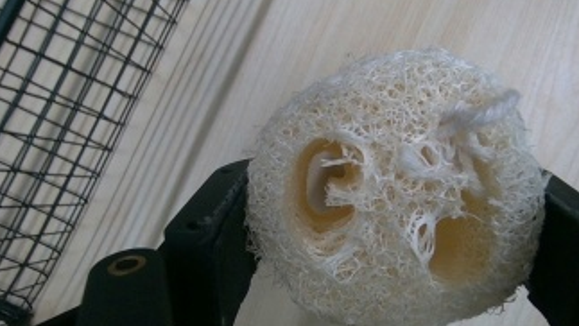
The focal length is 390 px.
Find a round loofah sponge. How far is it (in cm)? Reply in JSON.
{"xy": [395, 212], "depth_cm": 6.5}
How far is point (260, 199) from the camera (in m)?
0.069
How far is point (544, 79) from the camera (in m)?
0.183
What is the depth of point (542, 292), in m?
0.080
